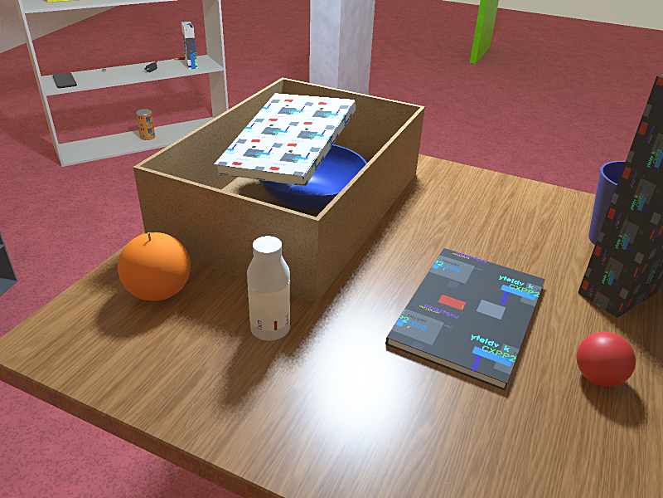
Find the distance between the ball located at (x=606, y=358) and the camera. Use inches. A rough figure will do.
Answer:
23 in
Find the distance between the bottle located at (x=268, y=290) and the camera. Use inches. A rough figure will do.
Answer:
24 in
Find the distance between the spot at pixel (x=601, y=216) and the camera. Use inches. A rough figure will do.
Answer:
32 in
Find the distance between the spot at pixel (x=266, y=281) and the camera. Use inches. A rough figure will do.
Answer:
24 in
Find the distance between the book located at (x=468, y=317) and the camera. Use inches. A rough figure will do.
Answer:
27 in
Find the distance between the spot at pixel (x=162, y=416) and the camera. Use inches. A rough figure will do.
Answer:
22 in
